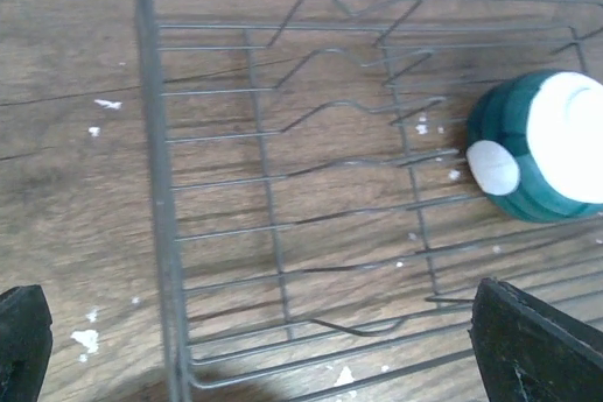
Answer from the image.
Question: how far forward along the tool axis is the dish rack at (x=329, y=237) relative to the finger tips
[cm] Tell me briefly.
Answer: Something like 18.6 centimetres.

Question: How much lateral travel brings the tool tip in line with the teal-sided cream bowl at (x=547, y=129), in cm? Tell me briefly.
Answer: 18.7 centimetres to the right, approximately.

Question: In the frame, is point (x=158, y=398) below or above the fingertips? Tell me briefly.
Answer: In the frame, point (x=158, y=398) is below the fingertips.

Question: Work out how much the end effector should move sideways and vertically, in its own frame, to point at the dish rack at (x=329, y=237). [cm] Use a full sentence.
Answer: It's 4.8 centimetres to the right and 11.8 centimetres down in the gripper's frame.

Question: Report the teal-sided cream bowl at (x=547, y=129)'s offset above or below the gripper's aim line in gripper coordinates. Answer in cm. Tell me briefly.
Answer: Go 4.3 centimetres down.

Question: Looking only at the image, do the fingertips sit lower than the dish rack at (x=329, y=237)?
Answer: Yes.

